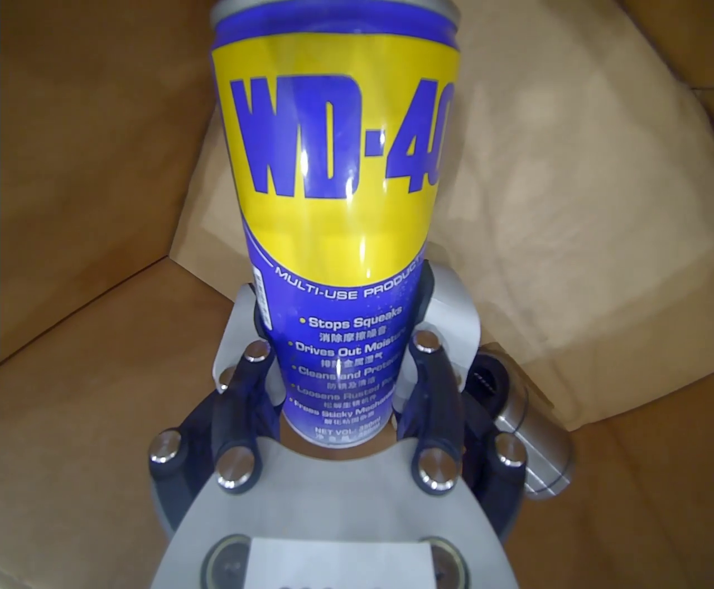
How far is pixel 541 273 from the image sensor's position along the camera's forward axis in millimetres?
116

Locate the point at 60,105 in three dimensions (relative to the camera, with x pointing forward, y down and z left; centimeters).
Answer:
(6.4, -4.8, 7.5)

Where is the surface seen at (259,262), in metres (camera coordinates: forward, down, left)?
(0.082, -0.007, 0.026)

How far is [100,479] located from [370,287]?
0.114 metres

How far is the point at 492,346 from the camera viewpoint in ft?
0.470

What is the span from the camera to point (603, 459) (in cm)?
14.3

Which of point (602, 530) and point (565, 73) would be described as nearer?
point (565, 73)

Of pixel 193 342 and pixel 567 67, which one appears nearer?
pixel 567 67

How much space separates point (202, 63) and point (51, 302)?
11.3cm

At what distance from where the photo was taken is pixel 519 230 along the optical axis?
4.30 inches

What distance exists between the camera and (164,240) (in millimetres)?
153

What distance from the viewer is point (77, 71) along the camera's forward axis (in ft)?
0.200

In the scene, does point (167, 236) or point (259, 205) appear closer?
point (259, 205)

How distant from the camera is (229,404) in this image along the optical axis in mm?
72

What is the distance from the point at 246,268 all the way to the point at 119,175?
0.231 feet

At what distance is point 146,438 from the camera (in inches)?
3.96

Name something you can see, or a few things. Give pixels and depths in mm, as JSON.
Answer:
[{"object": "cardboard box", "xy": [101, 166], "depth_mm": 91}, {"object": "spray can", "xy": [334, 184], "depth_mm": 60}]

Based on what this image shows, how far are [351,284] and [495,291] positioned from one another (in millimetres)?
89
